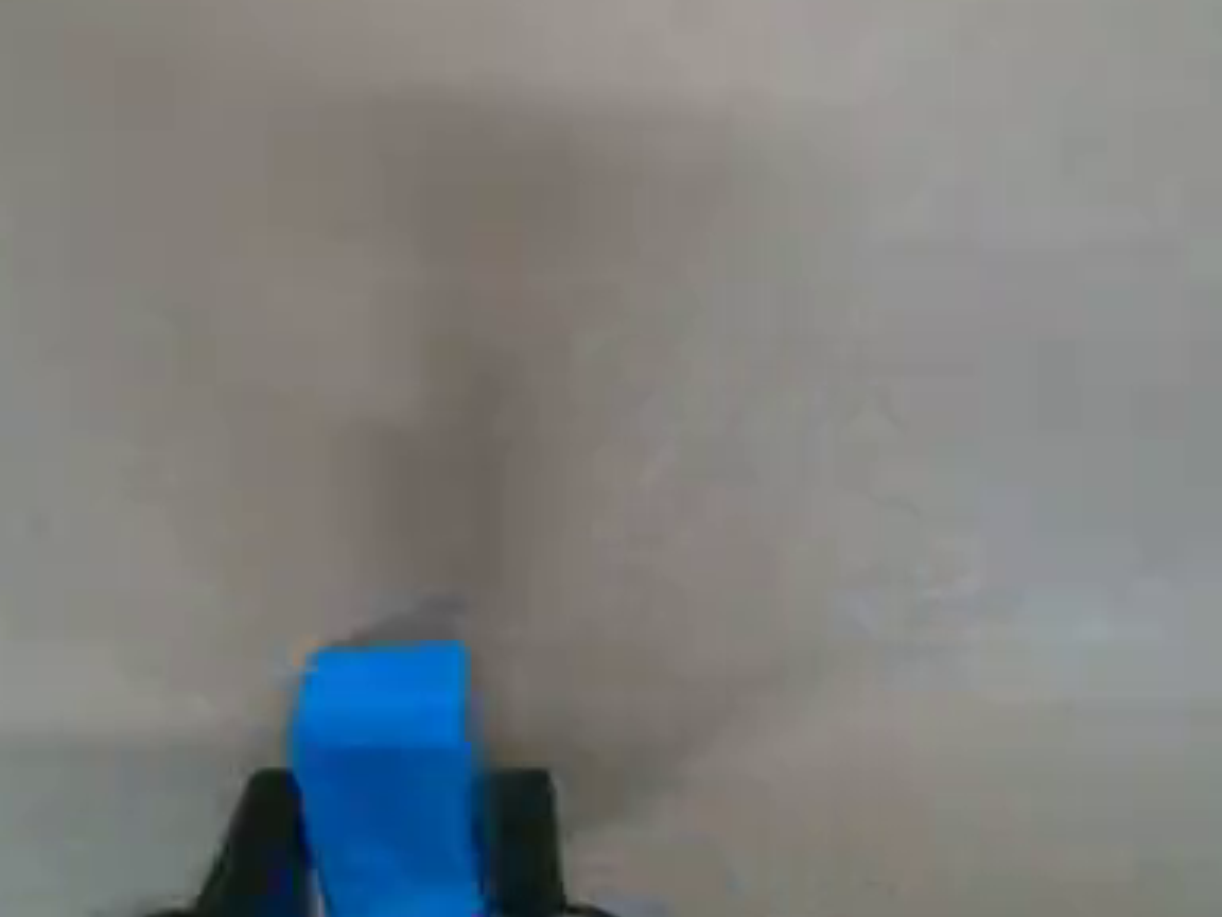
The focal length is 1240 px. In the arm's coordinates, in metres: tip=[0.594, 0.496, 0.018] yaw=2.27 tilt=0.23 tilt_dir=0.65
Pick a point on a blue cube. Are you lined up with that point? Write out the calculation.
Blue cube: pixel (380, 775)
Where the gripper would land: (407, 822)
Error right in the image ≈ -0.001 m
Error up in the image ≈ 0.019 m
Image right, in the arm's axes = (cos(yaw), sin(yaw)) = (cos(2.27), sin(2.27)) = (-0.644, 0.765)
Image up, in the arm's axes = (-sin(yaw), cos(yaw)) = (-0.765, -0.644)
Move = error right × image right + error up × image up = -0.001 × (-0.644, 0.765) + 0.019 × (-0.765, -0.644) = (-0.014, -0.013) m
Target = tip + move = (0.594, 0.496) + (-0.014, -0.013) = (0.580, 0.483) m
Length of the move = √((-0.014)² + (-0.013)²) = 0.019 m
Lined up (within 0.02 m)? 0.019 < 0.02, so yes
